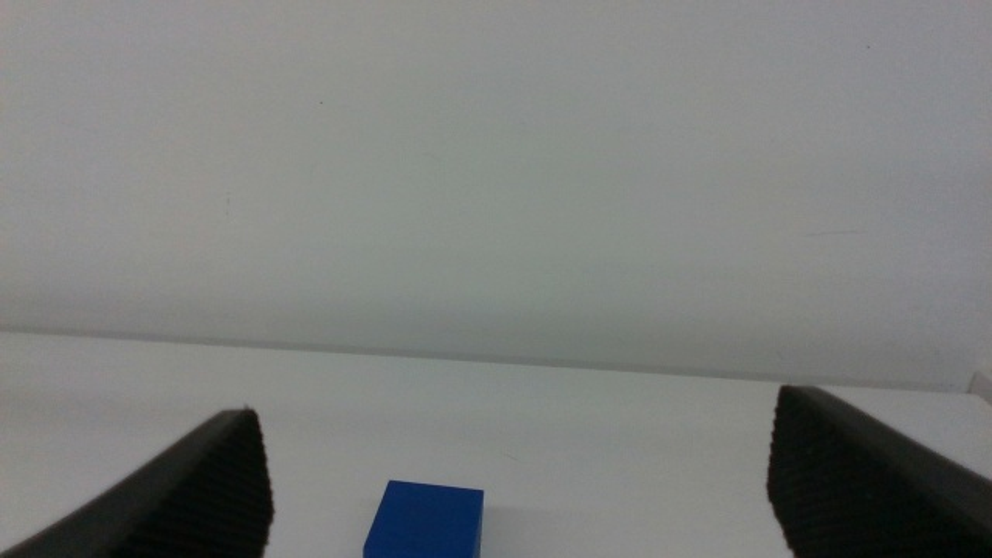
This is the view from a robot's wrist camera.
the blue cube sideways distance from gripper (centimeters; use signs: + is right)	-4.1
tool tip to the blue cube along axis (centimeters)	20.7
